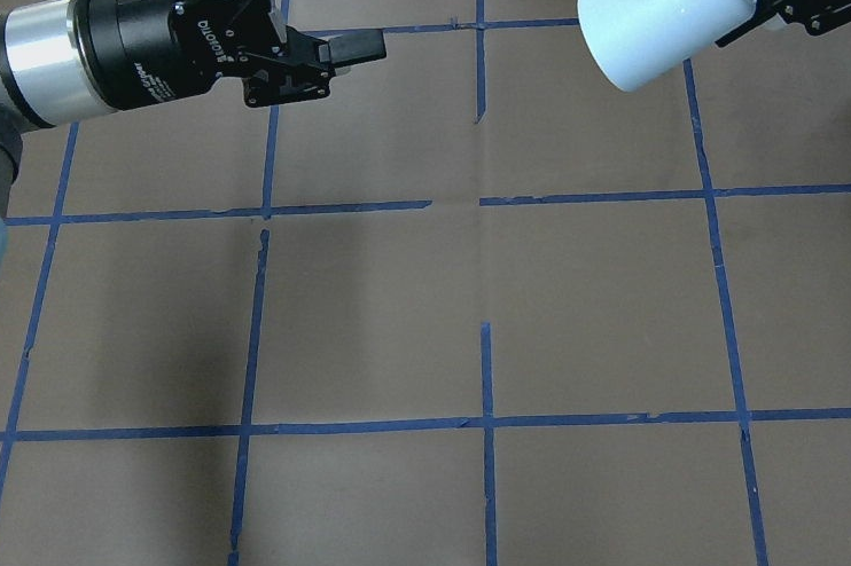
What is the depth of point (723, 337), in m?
0.807
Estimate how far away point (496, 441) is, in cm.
77.6
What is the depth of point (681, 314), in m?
0.820
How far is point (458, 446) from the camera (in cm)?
77.6
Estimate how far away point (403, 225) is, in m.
0.875
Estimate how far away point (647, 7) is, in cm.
44.9
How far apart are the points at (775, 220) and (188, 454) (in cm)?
65.1
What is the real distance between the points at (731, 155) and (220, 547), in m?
0.664
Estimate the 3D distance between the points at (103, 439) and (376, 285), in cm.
31.0
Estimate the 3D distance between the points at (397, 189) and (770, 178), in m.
0.410
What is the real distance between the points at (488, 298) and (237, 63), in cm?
41.0
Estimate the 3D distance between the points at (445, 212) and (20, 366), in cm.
47.2
